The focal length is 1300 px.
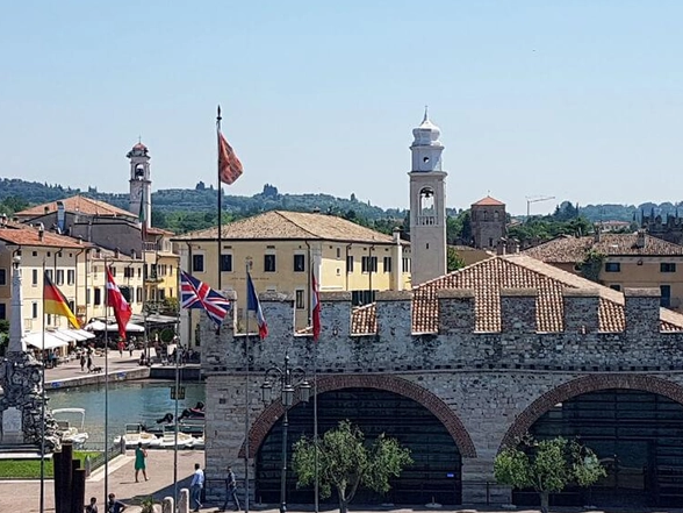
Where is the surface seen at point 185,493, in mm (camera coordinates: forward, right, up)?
(36747, -4398, -6695)

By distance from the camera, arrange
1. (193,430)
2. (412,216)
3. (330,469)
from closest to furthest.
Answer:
(330,469) → (193,430) → (412,216)

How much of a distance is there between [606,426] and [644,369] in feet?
6.33

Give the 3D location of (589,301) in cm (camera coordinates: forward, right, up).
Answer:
(3604, 696, -127)

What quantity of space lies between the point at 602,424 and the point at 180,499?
39.8 ft

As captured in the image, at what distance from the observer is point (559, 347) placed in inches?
1420

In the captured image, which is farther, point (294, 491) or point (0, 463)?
point (0, 463)

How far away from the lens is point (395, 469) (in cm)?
3423

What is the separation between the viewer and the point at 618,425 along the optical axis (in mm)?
35912

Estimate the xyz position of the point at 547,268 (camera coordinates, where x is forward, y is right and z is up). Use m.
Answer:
(45.97, 7.36, -0.41)

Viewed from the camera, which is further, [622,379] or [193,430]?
[193,430]

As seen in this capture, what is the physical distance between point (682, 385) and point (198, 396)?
4402 cm

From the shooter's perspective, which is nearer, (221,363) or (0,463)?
(221,363)

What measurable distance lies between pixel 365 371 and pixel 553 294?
22.1 ft

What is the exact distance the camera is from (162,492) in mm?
39215

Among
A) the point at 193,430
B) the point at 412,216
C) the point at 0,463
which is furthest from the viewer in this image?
the point at 412,216

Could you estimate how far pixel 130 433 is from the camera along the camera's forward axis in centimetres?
5483

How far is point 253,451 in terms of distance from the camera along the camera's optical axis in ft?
121

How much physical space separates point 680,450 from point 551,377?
13.7 feet

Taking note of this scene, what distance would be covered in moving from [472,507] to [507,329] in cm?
511

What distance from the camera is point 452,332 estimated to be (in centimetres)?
3646

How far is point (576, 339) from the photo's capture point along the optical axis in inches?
1414

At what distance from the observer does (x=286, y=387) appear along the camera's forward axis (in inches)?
1362
